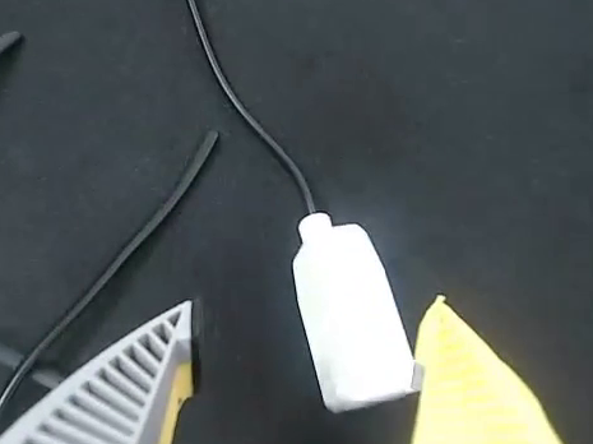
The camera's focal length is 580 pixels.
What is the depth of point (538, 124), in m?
0.219
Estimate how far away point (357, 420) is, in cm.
17.5
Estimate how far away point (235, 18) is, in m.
0.223
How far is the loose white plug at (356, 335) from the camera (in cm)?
16.9
